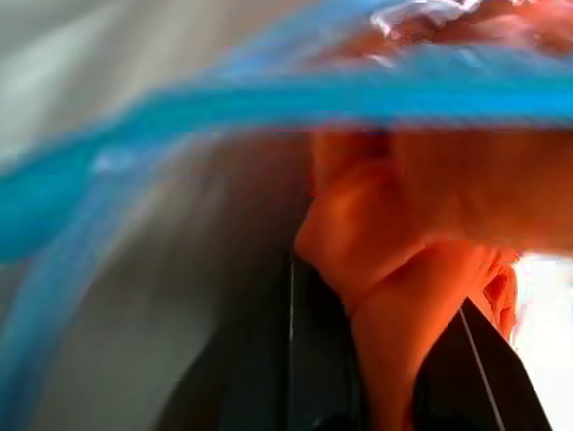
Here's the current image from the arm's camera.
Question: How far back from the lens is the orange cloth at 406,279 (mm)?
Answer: 65

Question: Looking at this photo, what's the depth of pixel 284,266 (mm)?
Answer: 71

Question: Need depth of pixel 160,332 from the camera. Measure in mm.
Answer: 85

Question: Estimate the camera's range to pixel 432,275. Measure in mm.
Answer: 65

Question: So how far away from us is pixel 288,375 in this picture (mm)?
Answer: 62

